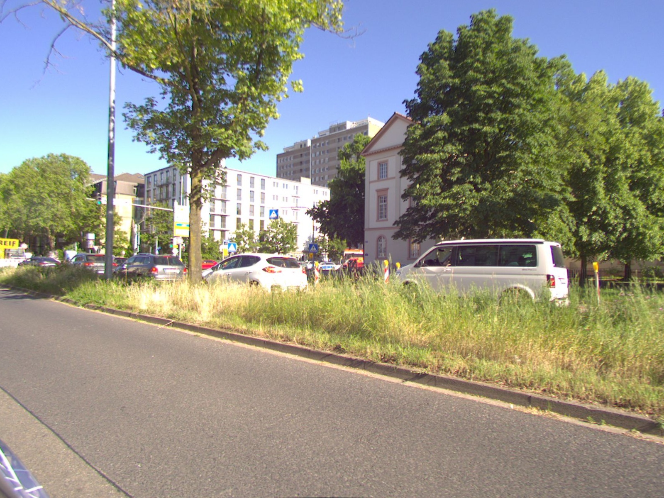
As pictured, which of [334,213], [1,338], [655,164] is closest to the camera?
[1,338]

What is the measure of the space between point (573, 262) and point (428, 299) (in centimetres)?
523

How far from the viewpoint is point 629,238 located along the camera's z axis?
33.7 meters

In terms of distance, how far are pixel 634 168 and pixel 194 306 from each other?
136 ft

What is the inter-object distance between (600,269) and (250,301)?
9.80 m

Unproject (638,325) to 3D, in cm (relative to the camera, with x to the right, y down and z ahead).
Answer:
(342, 83, 465)

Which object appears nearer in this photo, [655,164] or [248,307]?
[248,307]

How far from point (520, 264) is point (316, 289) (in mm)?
5887

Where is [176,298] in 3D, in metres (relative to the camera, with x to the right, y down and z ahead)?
(-3.65, 1.13, 9.72)

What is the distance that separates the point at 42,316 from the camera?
10324mm

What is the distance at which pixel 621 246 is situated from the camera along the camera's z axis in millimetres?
33571

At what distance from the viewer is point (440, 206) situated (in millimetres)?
22855

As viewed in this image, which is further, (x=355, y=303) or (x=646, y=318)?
(x=355, y=303)

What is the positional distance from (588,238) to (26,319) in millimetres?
37539

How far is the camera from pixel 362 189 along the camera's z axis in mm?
47235

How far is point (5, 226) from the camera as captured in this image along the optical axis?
245ft

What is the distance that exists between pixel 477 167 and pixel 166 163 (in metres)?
20.1

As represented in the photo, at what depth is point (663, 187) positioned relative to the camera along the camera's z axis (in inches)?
1405

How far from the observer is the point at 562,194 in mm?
25296

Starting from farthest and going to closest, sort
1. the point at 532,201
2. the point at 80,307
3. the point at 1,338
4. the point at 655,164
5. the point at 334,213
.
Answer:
the point at 334,213
the point at 655,164
the point at 532,201
the point at 80,307
the point at 1,338

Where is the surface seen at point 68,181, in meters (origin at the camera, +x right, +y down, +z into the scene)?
(-49.88, -12.46, 78.01)

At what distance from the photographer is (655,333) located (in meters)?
4.52
